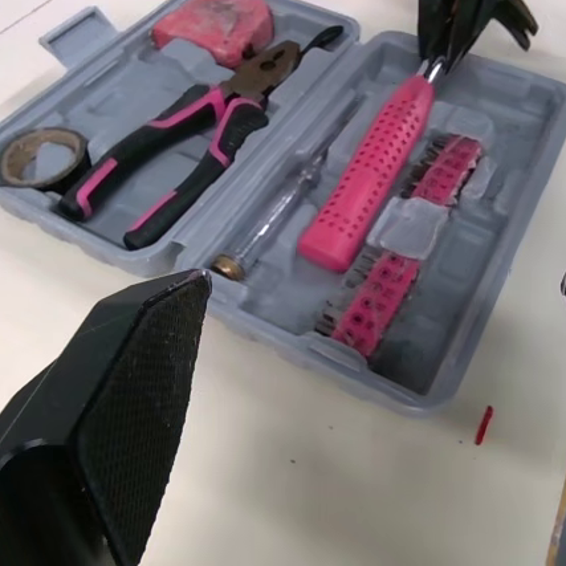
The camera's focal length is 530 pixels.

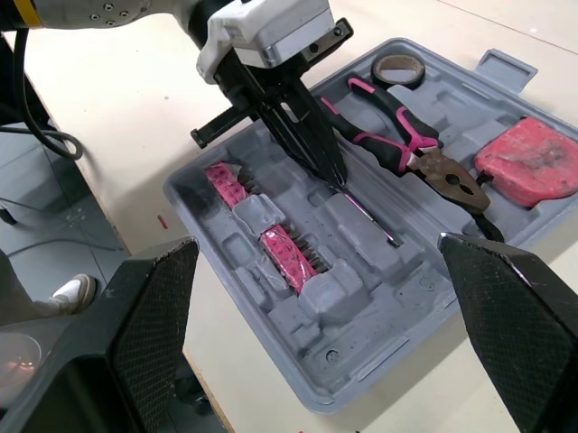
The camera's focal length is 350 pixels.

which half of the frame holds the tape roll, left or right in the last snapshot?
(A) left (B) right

B

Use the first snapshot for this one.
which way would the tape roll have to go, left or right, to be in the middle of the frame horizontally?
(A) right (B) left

A

